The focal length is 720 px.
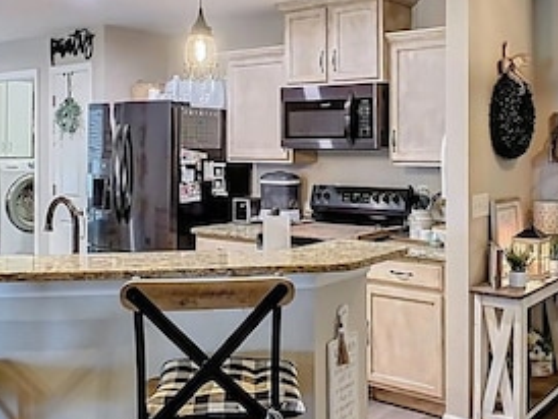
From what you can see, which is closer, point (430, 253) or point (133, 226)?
point (430, 253)

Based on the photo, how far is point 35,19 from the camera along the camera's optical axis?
5349 mm

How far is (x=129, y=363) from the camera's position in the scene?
8.01 feet

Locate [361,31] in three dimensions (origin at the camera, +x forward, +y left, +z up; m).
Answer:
(4.31, -0.51, 1.10)

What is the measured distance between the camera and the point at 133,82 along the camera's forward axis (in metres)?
5.79

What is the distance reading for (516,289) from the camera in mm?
3592

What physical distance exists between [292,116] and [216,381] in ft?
9.74

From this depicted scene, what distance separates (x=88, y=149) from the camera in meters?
5.47

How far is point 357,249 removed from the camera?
105 inches

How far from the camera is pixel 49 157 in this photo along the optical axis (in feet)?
20.2

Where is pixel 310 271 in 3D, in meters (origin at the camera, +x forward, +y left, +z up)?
(2.33, -0.10, -0.20)

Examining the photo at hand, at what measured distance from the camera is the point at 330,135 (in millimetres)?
4521

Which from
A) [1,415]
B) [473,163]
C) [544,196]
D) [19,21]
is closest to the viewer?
[1,415]

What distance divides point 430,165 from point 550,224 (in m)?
0.78

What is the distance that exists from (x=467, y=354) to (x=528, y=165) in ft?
4.22

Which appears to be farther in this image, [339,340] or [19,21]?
[19,21]

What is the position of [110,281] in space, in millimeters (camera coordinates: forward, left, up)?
(2324, 530, -224)

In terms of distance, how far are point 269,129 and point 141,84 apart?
1.37 metres

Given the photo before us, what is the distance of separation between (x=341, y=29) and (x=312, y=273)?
244cm

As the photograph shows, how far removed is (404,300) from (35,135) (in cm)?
375

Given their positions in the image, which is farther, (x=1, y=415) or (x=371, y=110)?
(x=371, y=110)

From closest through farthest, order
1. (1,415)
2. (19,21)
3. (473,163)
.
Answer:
(1,415)
(473,163)
(19,21)

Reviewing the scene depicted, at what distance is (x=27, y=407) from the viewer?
2.44 meters
